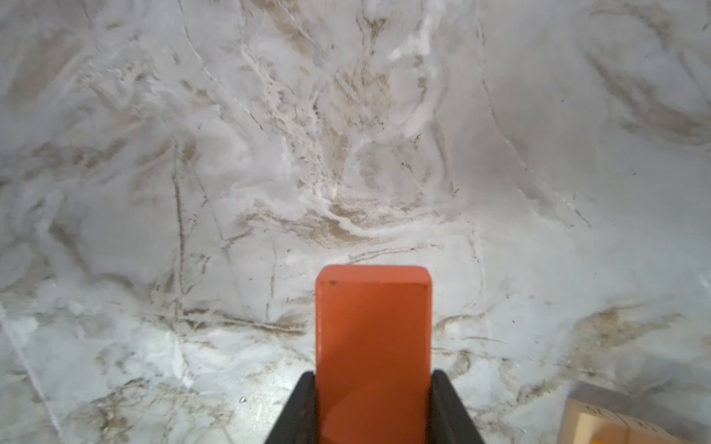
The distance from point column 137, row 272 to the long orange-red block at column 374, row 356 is twenty centimetres.
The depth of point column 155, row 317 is twenty-three centimetres.
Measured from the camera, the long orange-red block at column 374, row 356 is nine centimetres away.
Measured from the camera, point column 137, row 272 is twenty-three centimetres away.
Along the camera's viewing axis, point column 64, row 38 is twenty-three centimetres out.
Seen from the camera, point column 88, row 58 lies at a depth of twenty-three centimetres.
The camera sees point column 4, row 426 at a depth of twenty-four centimetres.
